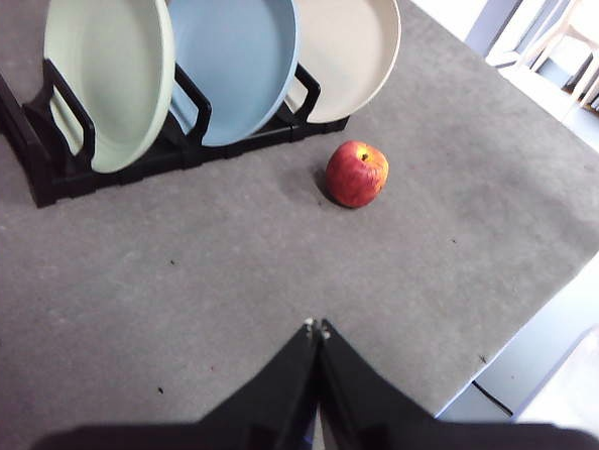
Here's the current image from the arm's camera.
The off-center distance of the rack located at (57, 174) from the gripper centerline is 243 mm to the left.
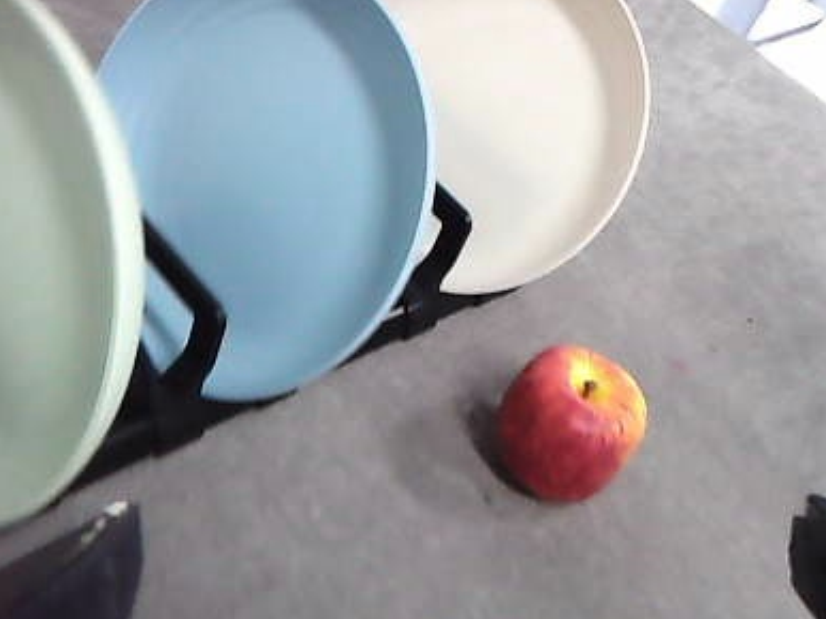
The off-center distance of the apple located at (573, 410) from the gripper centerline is 48 mm to the right.
